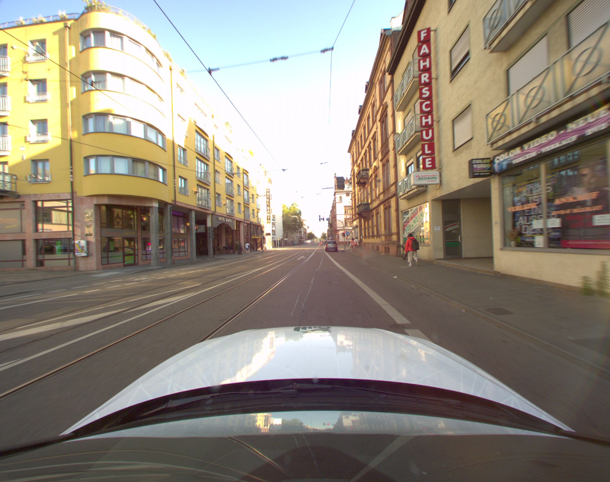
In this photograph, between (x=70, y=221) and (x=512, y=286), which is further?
(x=70, y=221)

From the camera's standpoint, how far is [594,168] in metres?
5.05

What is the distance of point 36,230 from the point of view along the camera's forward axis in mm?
15702

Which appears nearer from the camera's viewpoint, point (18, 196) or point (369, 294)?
point (369, 294)

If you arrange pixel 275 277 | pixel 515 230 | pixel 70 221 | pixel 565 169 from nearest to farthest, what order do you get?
1. pixel 565 169
2. pixel 515 230
3. pixel 275 277
4. pixel 70 221

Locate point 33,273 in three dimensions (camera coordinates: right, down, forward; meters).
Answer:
(-18.89, 2.30, 15.63)

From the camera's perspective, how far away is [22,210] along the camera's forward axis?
15.7 m

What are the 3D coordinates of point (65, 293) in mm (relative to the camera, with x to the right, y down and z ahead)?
(-11245, 2455, 10517)

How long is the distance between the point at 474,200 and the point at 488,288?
24.1ft

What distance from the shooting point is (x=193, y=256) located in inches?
874

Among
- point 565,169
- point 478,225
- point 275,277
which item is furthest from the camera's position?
point 478,225

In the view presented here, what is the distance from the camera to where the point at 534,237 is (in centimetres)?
619

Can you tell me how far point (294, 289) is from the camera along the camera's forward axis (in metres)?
7.98

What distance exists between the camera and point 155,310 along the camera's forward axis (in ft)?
21.4

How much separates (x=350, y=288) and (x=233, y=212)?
27.6 metres

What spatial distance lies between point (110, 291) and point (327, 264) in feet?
37.4

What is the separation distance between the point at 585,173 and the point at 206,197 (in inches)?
1063

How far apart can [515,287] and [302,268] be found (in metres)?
9.52

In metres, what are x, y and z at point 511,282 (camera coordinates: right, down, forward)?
(5.65, 1.19, 6.36)

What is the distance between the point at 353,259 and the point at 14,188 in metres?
24.4

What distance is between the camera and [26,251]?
634 inches

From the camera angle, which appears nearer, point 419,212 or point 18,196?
point 419,212

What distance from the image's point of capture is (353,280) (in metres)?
9.21
